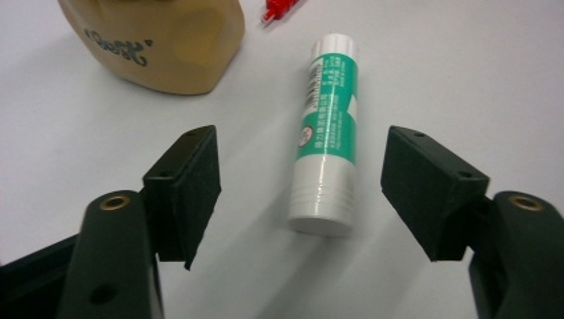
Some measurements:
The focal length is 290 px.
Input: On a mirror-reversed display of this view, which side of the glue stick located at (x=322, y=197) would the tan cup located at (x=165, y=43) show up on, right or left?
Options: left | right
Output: right
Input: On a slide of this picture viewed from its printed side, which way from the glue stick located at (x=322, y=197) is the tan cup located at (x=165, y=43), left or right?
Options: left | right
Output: left
